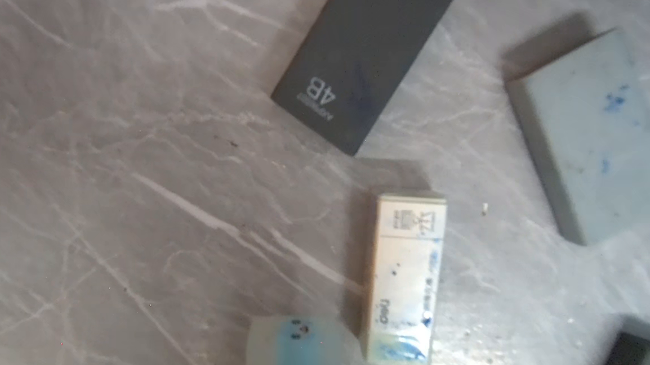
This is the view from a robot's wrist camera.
[request] How long is the small printed box at [410, 219] please (cm)?
[reply] 4.2 centimeters
[request] Please work out how wide the small printed box at [410, 219] is. Use cm.
[reply] 1.8 centimeters
[request] Please determine how far apart the small printed box at [410, 219] and the pale blue eraser at [579, 102] are. Use cm.
[reply] 4.8 centimeters
